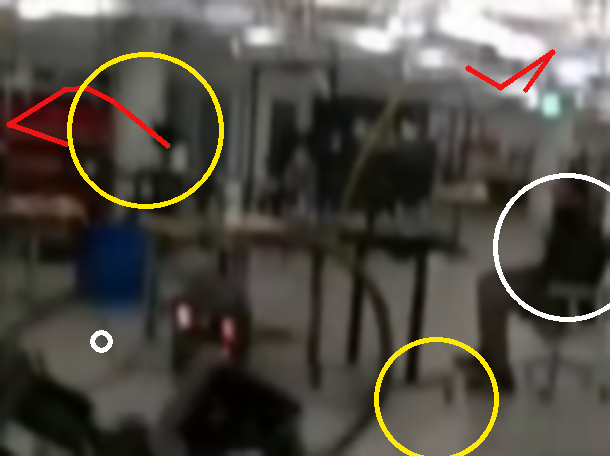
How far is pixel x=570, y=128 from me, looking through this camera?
about 5.85 m
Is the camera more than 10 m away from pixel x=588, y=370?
no
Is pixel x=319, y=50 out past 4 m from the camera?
yes
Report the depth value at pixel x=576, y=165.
about 5.87 m
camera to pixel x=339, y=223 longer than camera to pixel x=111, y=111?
no
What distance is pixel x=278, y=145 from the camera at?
about 5.73 m
